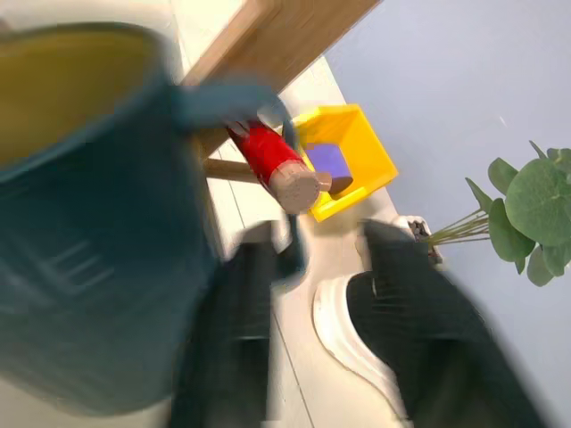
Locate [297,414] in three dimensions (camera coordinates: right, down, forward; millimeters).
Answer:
(14, 169, 294)

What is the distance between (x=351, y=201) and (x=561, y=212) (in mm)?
215

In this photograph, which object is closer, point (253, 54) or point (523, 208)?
point (253, 54)

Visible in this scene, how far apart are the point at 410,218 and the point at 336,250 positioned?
10.5 centimetres

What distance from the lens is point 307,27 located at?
0.103 metres

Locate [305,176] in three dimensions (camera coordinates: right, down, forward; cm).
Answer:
(0.6, -0.8, 8.0)

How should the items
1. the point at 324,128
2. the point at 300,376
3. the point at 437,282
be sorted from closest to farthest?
1. the point at 437,282
2. the point at 300,376
3. the point at 324,128

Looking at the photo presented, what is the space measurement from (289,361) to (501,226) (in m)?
0.259

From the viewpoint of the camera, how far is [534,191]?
35.1 cm

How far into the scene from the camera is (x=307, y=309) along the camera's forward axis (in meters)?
0.366

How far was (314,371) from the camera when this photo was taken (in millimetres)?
331

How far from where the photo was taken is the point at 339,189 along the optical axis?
0.460 meters

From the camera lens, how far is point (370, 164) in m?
0.495

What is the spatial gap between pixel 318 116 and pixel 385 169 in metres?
0.130

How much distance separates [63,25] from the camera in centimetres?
9.4

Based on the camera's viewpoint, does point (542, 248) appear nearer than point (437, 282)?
No

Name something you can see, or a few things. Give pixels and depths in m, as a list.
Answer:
- red-tipped peg [270, 165]: 0.085 m

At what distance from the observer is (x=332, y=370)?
34.7cm
